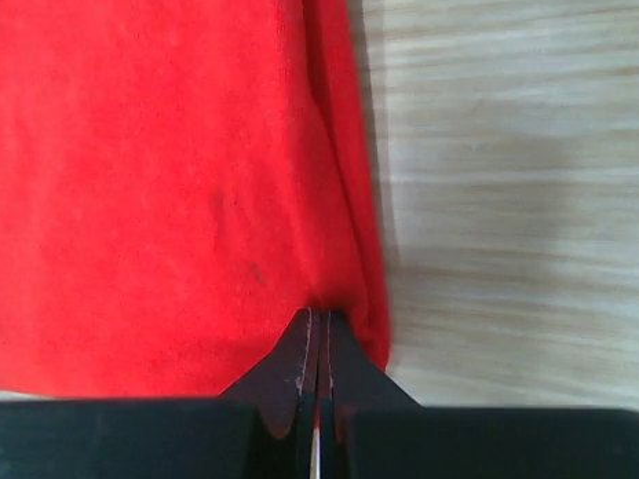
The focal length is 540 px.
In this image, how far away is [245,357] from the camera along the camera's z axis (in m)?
0.16

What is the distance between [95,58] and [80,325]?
0.09 meters

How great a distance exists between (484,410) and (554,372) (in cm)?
10.5

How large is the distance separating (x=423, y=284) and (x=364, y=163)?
34mm

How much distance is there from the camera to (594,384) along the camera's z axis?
12.3 cm

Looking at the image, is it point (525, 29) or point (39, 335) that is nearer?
point (525, 29)

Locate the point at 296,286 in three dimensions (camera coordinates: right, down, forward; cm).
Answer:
(-0.6, 1.3, 14.6)

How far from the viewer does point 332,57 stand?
13.0cm

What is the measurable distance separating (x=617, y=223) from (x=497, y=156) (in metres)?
0.03

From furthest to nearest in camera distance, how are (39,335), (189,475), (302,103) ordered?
(39,335) > (302,103) > (189,475)

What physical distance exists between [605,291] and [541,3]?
0.205 feet

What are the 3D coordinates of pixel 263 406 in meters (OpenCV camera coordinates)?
(-0.009, 0.026, 0.081)

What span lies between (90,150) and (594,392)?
161mm

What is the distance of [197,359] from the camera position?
0.17 m

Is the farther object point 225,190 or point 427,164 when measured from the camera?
point 225,190

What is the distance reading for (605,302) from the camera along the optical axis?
0.12 metres

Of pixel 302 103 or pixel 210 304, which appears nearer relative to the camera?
pixel 302 103

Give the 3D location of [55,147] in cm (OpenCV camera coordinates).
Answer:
(-8.8, -3.0, 18.1)

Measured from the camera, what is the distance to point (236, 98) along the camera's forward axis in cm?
14.3

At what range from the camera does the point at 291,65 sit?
0.432 feet

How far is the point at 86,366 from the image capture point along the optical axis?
0.663 ft

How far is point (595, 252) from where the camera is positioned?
0.12m

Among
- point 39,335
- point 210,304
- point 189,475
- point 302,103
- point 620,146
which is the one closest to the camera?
point 189,475
